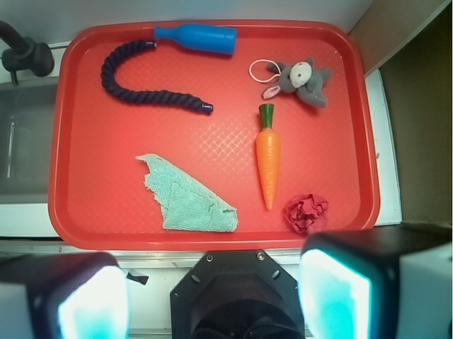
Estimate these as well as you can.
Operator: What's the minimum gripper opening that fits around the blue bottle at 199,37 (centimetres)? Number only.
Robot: 3.3
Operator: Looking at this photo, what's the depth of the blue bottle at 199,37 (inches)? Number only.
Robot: 11.5
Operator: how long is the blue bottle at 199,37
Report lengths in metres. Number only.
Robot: 0.109
